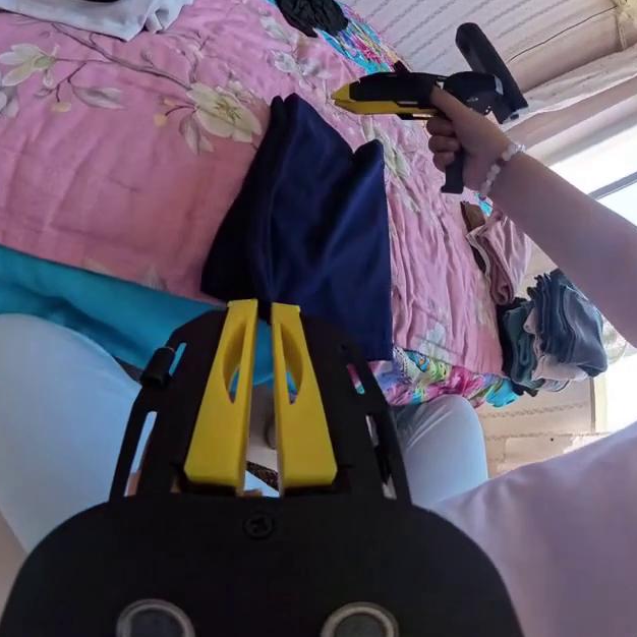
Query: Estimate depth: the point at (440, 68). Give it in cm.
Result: around 145.0cm
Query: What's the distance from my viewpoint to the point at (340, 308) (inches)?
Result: around 12.6in
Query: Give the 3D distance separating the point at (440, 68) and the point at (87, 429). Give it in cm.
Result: around 245.8cm
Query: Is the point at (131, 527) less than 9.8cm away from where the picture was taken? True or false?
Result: true
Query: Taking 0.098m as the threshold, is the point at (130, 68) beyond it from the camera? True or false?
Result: true
